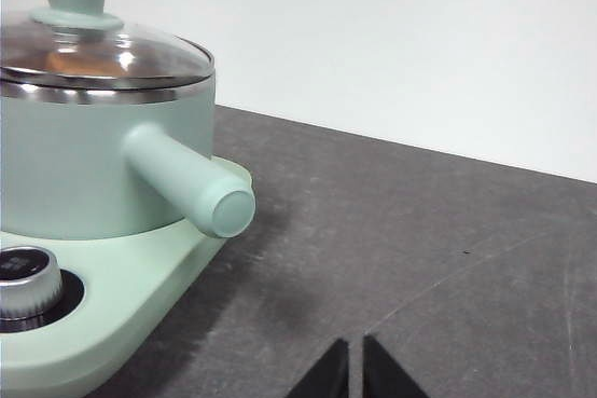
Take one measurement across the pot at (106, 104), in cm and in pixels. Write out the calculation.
Actual size ≈ 13.0 cm
Edges: (126, 24), (128, 234)
Size in pixels = √((128 - 126)² + (234 - 24)²) = 210 px
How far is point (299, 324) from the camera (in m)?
0.334
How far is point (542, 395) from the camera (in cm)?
31.4
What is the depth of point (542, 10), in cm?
60.1
